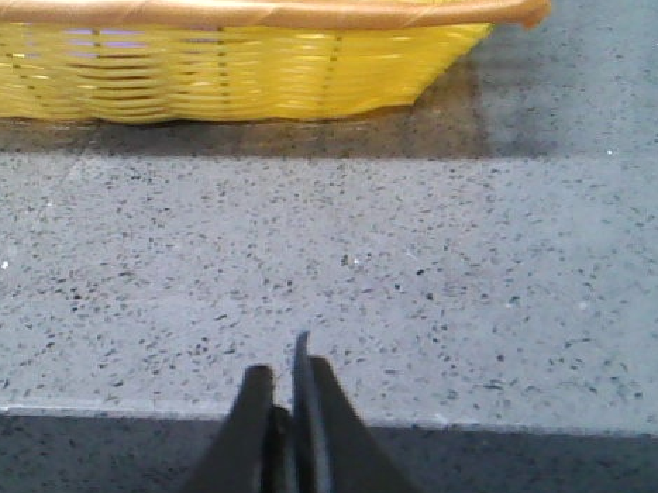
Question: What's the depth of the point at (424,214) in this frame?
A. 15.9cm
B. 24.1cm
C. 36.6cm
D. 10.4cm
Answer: B

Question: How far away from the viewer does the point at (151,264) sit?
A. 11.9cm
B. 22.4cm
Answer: B

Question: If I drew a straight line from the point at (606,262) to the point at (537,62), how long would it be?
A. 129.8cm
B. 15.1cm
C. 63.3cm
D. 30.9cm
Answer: B

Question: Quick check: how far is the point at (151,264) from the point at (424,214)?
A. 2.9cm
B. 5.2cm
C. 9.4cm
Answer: C

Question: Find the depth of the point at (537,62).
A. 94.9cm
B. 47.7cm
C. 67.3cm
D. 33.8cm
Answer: D

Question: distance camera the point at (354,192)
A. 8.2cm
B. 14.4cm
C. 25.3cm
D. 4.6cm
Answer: C

